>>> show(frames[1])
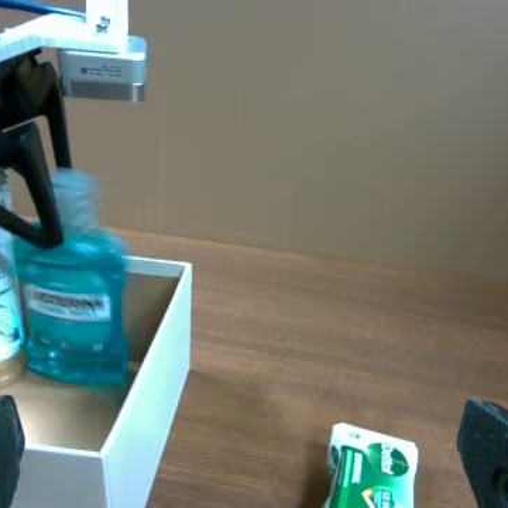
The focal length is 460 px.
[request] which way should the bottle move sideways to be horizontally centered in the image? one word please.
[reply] right
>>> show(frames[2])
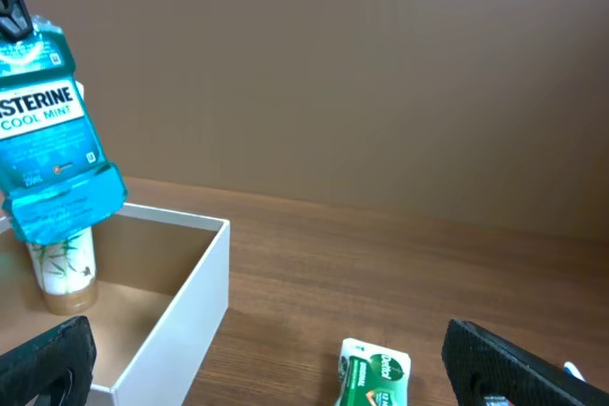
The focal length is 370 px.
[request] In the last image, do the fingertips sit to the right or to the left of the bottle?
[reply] right
